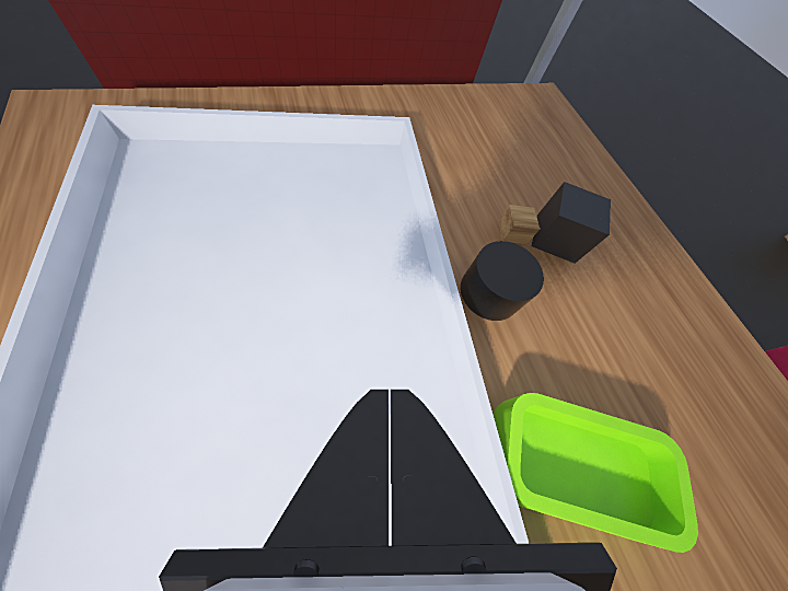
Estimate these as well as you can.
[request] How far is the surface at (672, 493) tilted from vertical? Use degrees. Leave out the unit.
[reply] 0
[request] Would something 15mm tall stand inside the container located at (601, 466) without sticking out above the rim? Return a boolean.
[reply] true
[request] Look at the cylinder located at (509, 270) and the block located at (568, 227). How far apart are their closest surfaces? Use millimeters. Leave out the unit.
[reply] 47
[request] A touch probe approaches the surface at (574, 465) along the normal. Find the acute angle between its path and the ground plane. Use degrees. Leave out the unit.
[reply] 90
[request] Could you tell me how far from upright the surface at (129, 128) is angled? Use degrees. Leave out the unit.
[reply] 0
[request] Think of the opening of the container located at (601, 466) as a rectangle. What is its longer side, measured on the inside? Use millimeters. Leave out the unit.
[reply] 103
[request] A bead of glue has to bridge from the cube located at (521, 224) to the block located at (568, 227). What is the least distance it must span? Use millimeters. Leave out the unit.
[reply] 5
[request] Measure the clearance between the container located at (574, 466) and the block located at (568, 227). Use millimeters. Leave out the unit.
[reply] 147
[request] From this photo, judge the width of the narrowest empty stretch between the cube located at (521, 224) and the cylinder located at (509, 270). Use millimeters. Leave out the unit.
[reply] 32
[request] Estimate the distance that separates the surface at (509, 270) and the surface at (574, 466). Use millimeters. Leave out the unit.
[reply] 141
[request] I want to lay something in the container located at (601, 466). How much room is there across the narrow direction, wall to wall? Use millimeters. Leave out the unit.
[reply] 51
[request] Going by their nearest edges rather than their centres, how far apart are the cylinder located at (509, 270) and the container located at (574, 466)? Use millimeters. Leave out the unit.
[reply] 63
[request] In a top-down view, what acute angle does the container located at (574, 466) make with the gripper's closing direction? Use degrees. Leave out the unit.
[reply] 15
